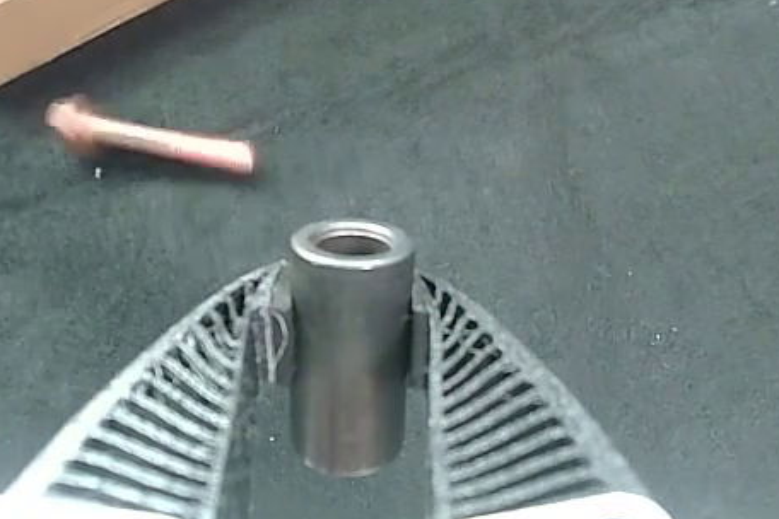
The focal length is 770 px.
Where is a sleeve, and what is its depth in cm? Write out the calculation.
Position in the image: (351, 371)
Endpoints: (294, 349), (412, 349)
Size in the image = 412 - 294 = 118 px
True size ~ 1.9 cm
Depth = focal length * true size / size in the image = 770 * 1.9 / 118 = 12.4 cm
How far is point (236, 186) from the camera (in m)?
0.285
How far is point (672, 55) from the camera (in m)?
0.267
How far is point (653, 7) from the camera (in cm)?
27.5
